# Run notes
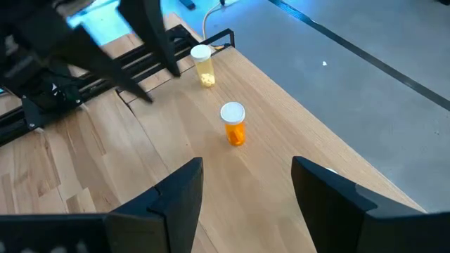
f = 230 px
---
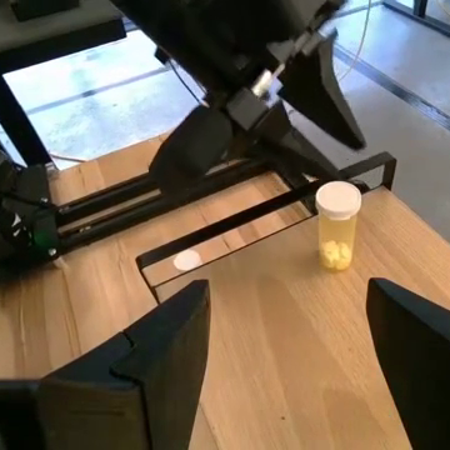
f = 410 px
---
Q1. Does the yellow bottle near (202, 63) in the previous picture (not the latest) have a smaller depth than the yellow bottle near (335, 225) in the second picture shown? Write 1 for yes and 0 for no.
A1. 0

